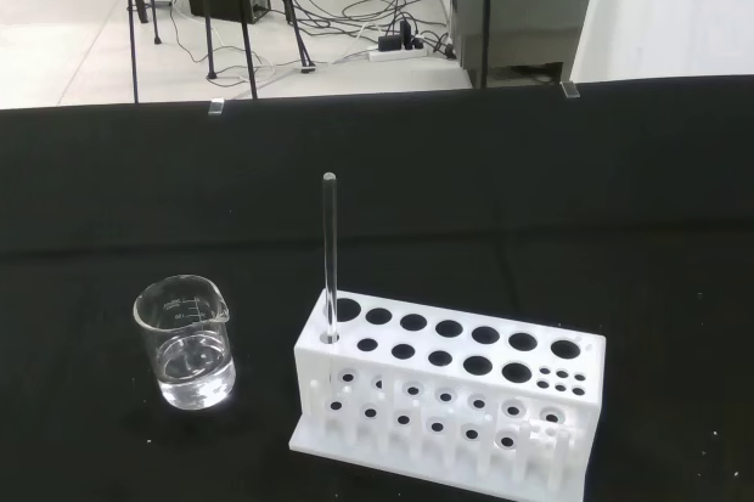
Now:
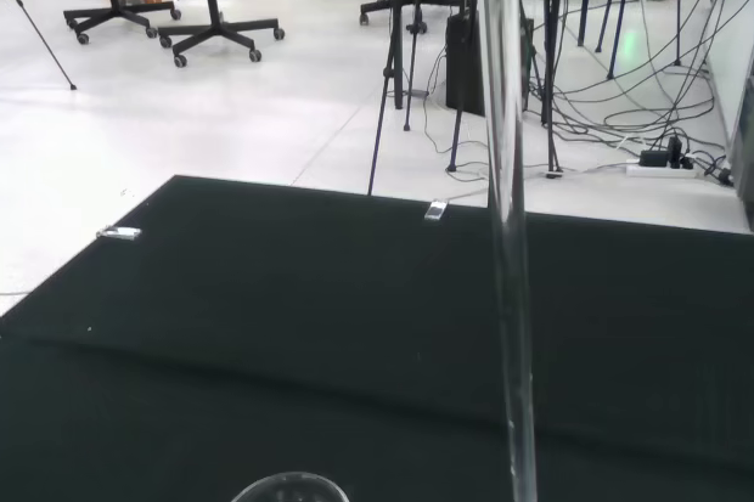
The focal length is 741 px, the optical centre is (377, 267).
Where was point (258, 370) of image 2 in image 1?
[110, 244]
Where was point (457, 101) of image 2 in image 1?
[203, 8]
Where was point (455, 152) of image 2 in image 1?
[212, 59]
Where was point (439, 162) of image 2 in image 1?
[198, 71]
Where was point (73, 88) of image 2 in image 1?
out of view
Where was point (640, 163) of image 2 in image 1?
[379, 49]
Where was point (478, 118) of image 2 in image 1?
[227, 23]
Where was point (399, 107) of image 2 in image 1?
[145, 21]
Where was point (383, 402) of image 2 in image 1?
[213, 246]
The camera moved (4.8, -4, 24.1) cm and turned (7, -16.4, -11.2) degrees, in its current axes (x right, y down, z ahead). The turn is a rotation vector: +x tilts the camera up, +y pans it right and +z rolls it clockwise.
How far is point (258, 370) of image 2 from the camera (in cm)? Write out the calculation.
In image 1: (110, 244)
Lens distortion: small
Without the rotation = (110, 244) rotated by (-7, 16.4, 11.2) degrees = (332, 305)
Shift in x = 332 − 258 = 74 px
Pixels from centre = 332 − 377 = -45 px
Depth = (focal length × move right − pixels from centre × move ahead) ÷ shift = (741 × 4.8 − (-45) × 24.1) ÷ 74 = (3556.8 − (-1084.5)) ÷ 74 = 4641.3 ÷ 74 = 62.7 cm
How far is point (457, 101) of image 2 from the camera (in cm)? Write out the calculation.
In image 1: (203, 8)
Lens distortion: small
Without the rotation = (203, 8) rotated by (-7, 16.4, 11.2) degrees = (461, 102)
Shift in x = 461 − 457 = 4 px, too small to triangulate
Depth by eye ≈ 302.0 cm
